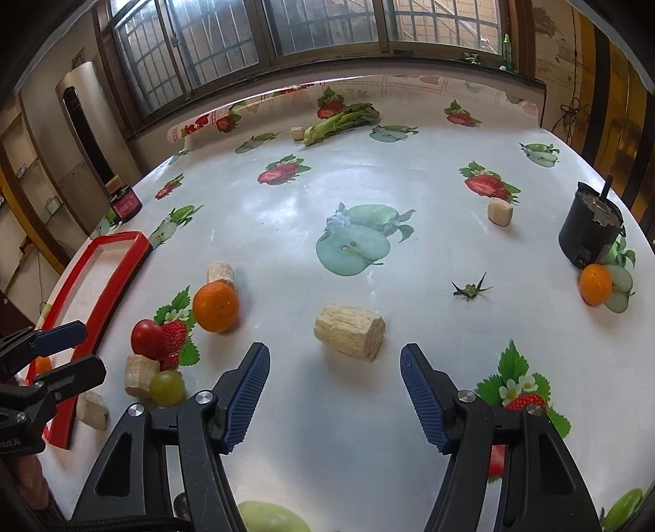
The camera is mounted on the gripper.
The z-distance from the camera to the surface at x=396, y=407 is 0.126 m.
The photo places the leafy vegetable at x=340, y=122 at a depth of 0.367 m.
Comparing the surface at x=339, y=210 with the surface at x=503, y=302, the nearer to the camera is the surface at x=503, y=302.
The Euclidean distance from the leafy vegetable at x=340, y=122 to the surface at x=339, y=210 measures 0.239 m.
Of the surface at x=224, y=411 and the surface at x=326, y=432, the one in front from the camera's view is the surface at x=224, y=411.
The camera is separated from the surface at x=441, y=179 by 0.251 m.
